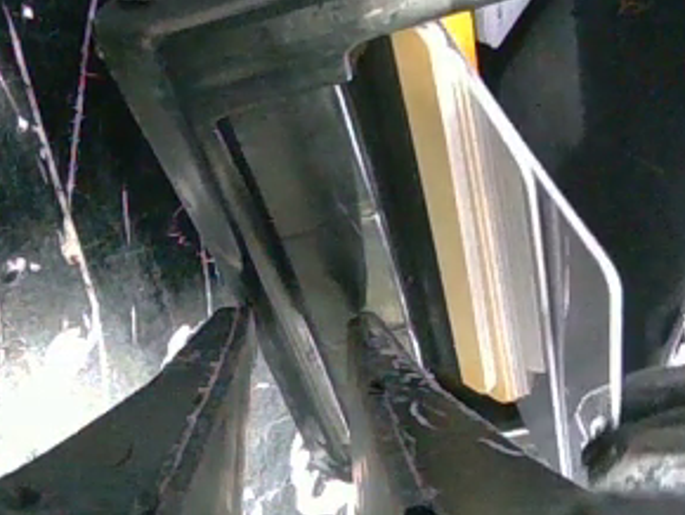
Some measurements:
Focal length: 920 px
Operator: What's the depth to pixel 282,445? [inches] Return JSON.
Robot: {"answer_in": 9.0}
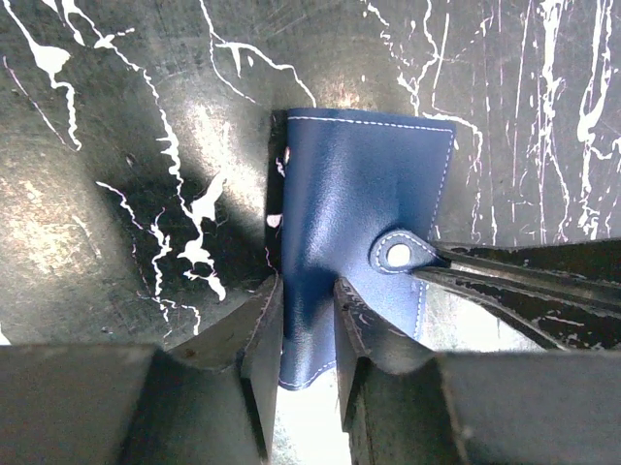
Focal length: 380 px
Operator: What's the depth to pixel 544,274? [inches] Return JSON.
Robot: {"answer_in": 4.6}
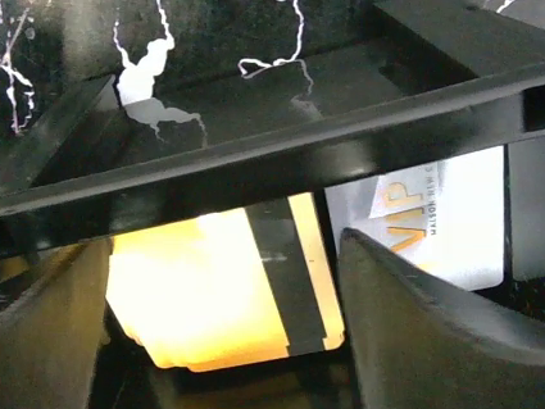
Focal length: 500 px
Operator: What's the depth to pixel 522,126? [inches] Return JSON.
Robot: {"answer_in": 2.9}
